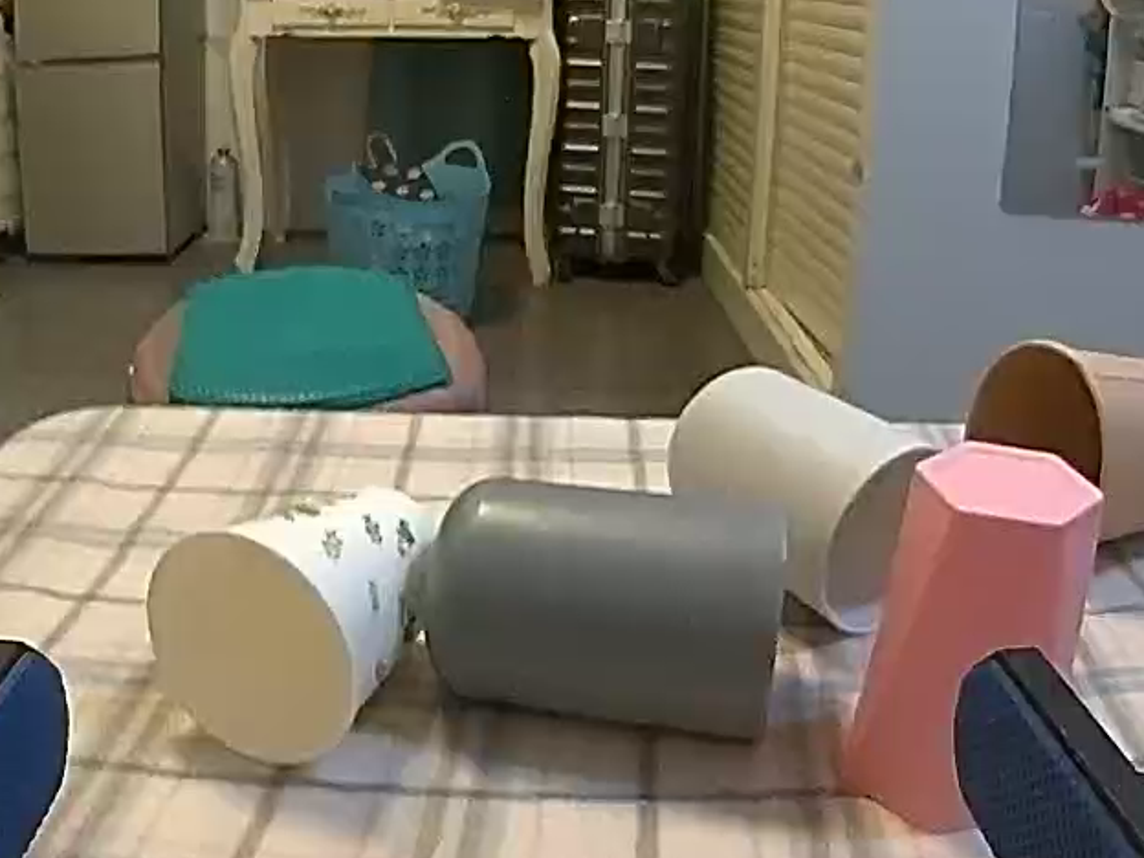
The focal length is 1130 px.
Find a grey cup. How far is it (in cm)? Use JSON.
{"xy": [563, 602], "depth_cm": 30.4}
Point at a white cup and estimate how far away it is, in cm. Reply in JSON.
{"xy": [277, 626], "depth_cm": 29.2}
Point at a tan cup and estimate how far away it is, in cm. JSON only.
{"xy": [1133, 428], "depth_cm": 38.2}
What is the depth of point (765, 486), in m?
0.379
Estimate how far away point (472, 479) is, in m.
0.490
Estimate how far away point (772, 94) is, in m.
2.104
